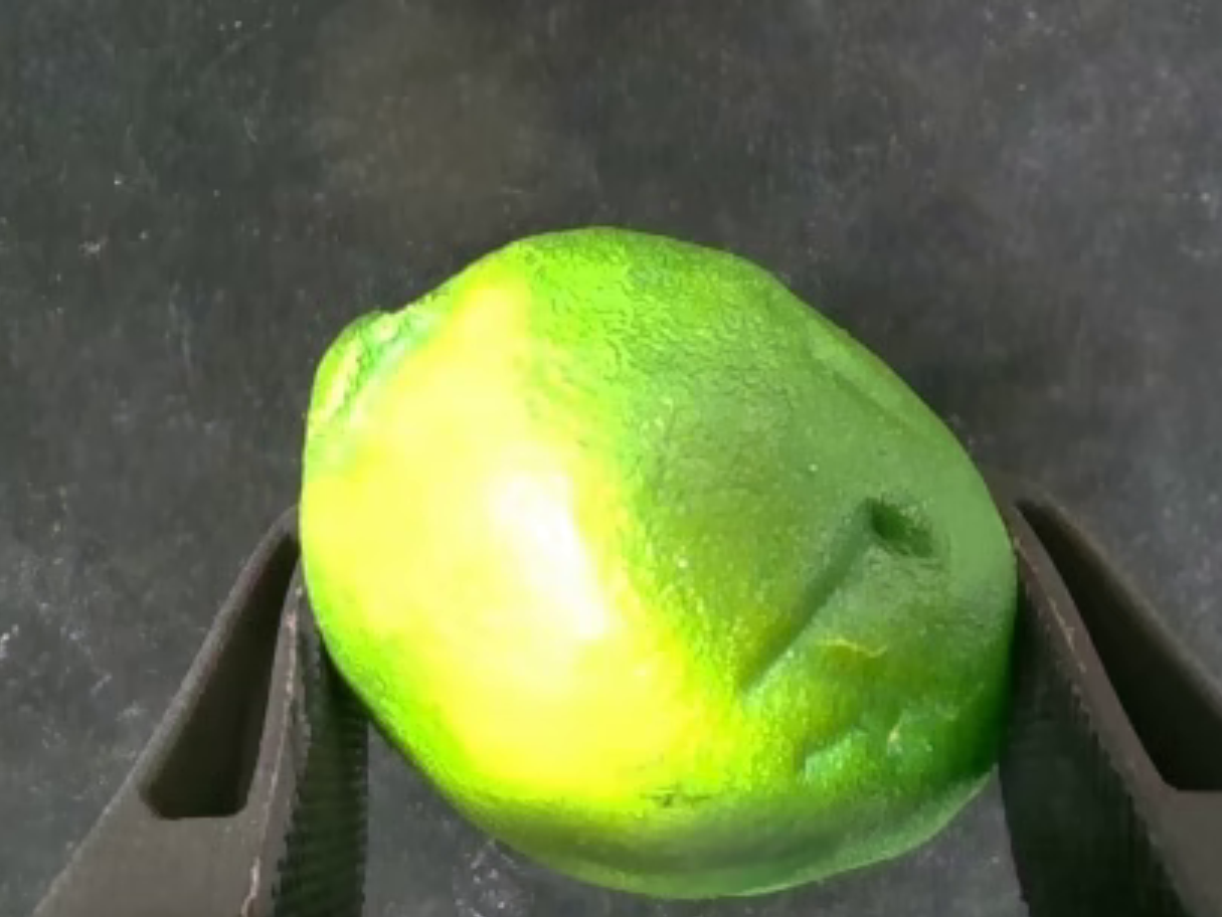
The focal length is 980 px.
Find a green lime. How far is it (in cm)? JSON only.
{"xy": [659, 559], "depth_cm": 7.5}
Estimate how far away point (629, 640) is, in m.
0.075
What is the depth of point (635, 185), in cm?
12.6
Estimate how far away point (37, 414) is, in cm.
11.8
